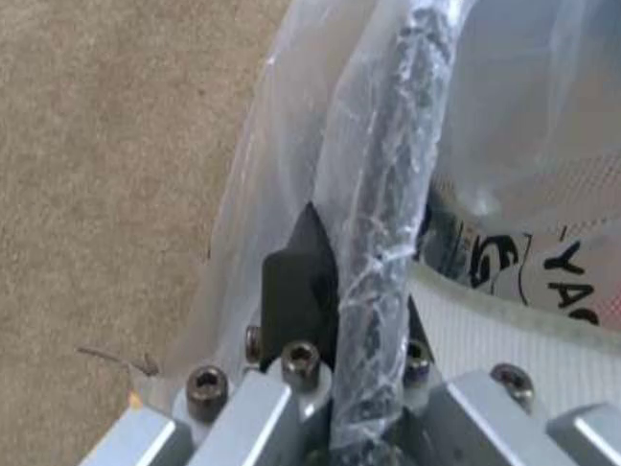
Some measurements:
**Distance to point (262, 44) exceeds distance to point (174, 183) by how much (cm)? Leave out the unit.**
7

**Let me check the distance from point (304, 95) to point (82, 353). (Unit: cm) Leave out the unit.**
27

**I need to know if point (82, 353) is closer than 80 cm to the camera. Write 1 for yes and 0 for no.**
1

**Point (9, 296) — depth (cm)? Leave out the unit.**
34

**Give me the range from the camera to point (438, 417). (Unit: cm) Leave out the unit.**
9

